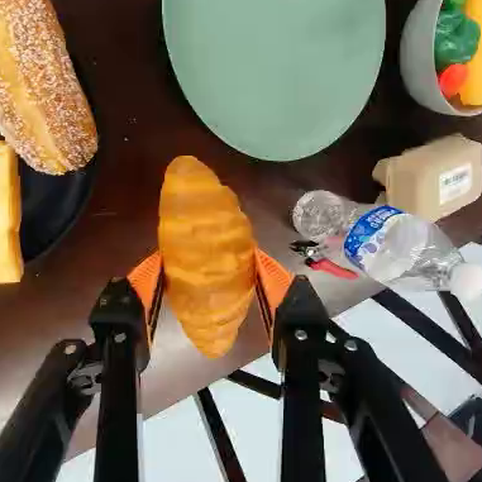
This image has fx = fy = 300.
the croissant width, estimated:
56 millimeters.
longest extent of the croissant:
125 millimeters.
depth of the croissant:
169 millimeters.
